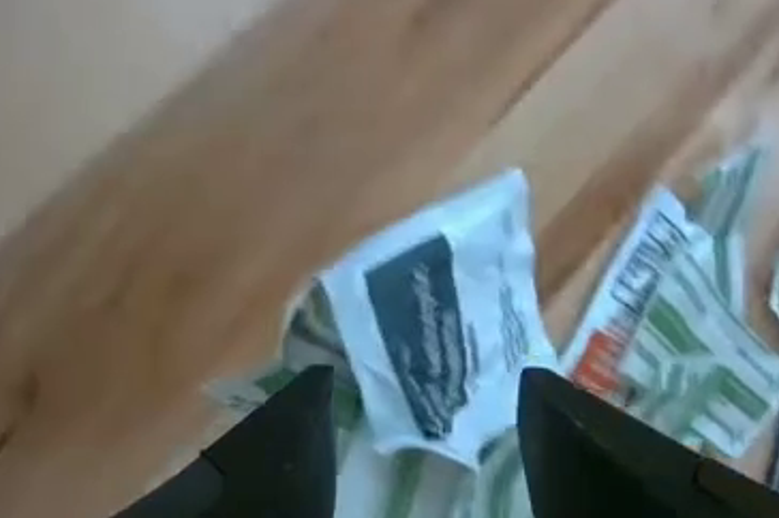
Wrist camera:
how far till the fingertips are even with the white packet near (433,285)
Around 2.0 centimeters
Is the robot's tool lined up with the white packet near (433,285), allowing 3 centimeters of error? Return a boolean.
True
